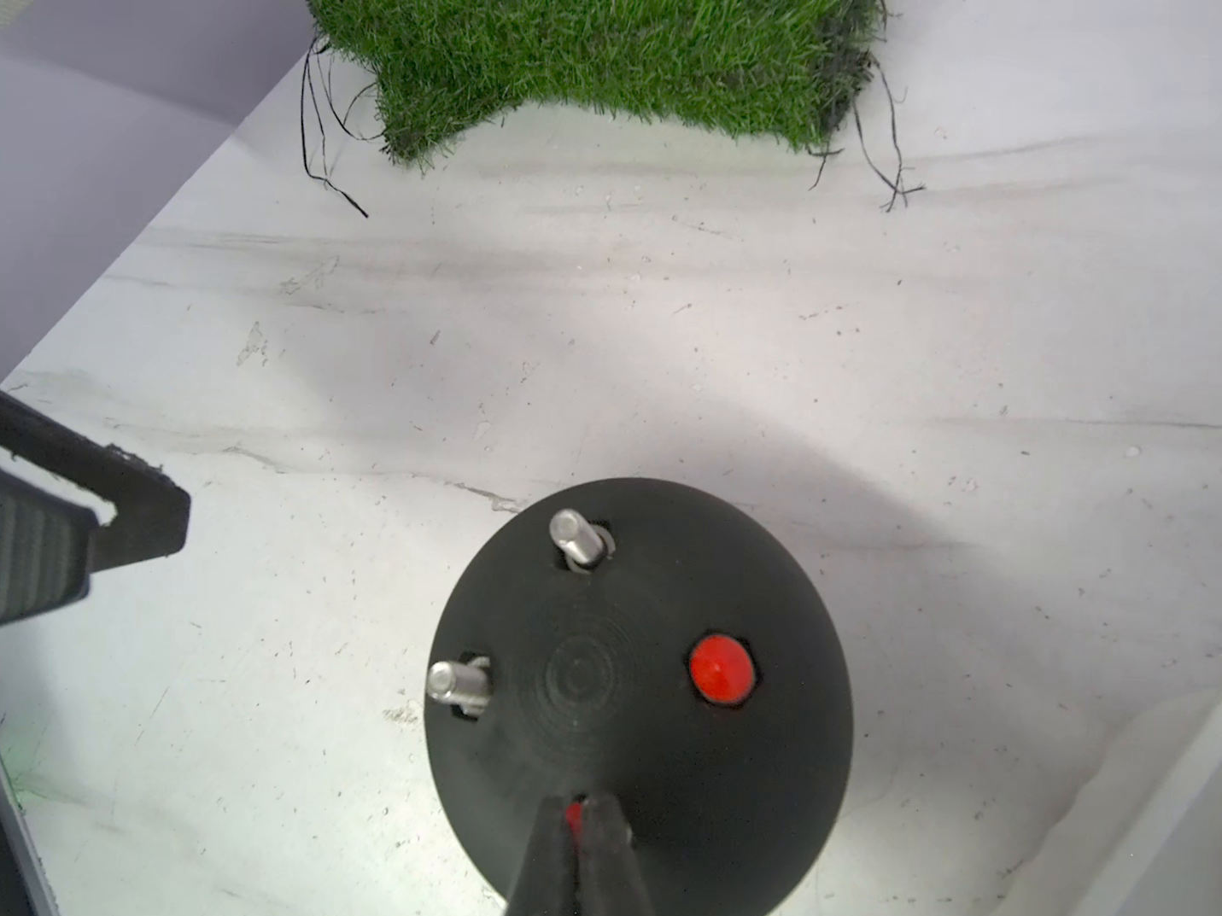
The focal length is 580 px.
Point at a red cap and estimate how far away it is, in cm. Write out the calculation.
Position in the image: (719, 663)
Edges: (694, 684), (749, 656)
Apparent size = √((749 − 694)² + (684 − 656)²) = 62 px
Physical size ≈ 1.1 cm
Depth = focal length × physical size / apparent size = 580 × 1.1 / 62 = 10.3 cm
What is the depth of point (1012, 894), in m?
0.18
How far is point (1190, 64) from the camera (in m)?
0.25
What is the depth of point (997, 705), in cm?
19.7
